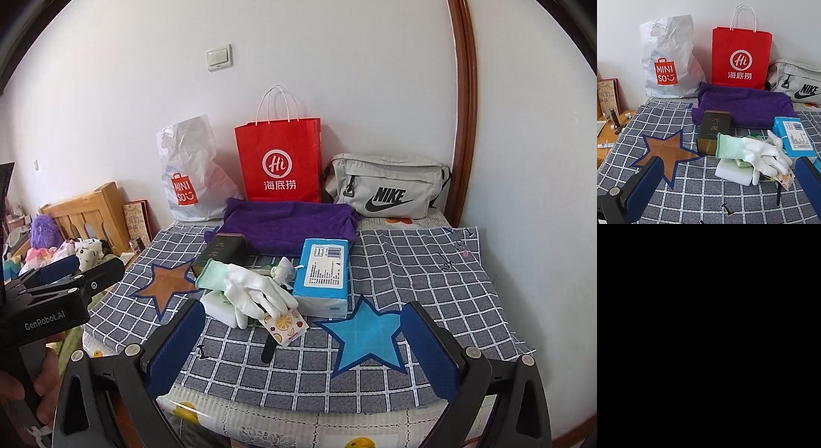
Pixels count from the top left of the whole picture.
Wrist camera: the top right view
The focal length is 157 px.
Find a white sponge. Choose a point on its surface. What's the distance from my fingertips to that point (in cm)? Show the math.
Where the fingertips would meet: pixel (729, 153), depth ≈ 13.1 cm
White sponge: pixel (732, 171), depth ≈ 32.9 cm
Ahead = object depth - fingertip depth = 32.9 - 13.1 = 19.8 cm
Right of the fingertips ≈ 0.6 cm
Down from the fingertips ≈ 9.4 cm
Straight-line distance = √(ahead² + right² + down²) = √(19.8² + 0.6² + 9.4²) = 21.9 cm
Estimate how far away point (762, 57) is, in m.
0.58
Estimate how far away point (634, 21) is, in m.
0.56
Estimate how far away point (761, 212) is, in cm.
28.0
